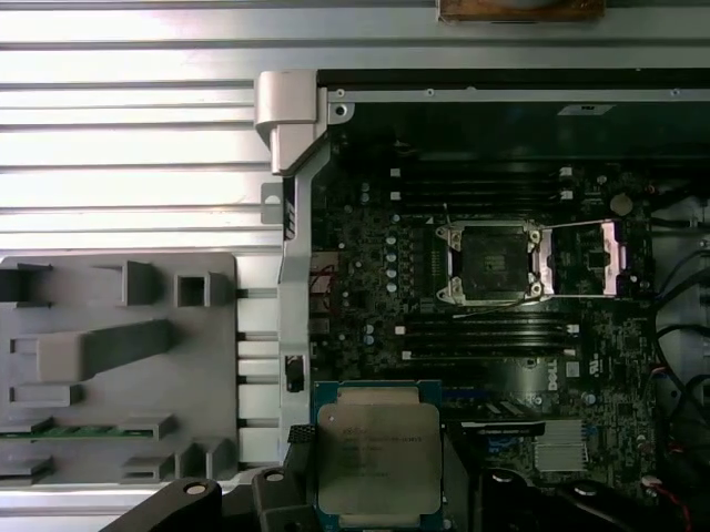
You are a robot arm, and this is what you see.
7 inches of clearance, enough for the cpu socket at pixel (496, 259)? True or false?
true
